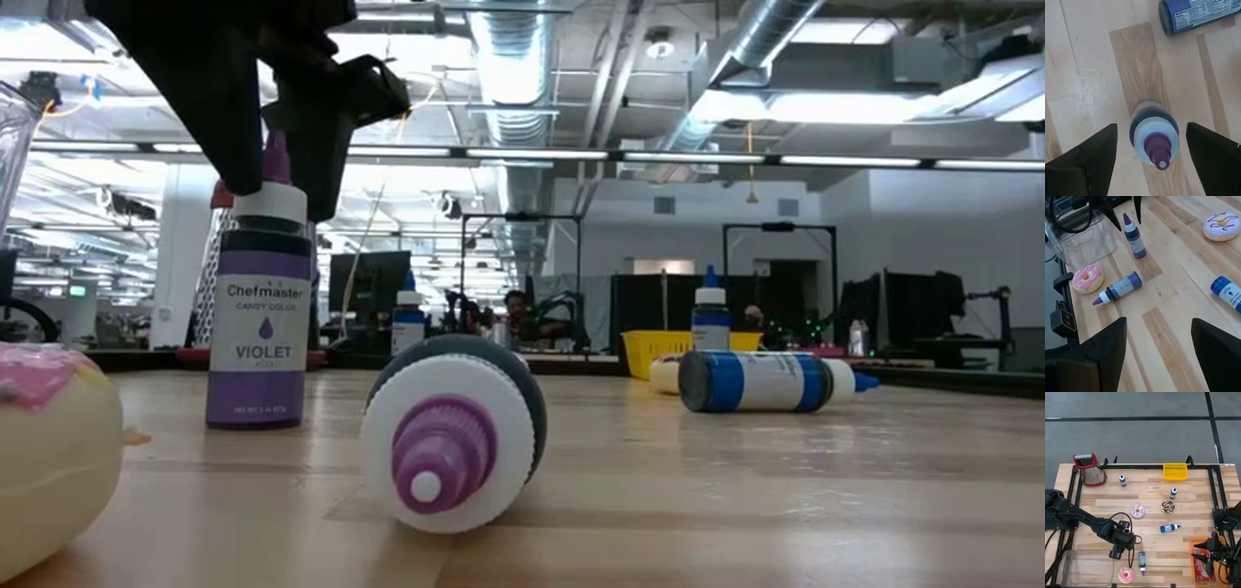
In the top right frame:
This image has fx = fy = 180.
range to the violet colouring bottle at (1153,133) from gripper tips (m): 0.009
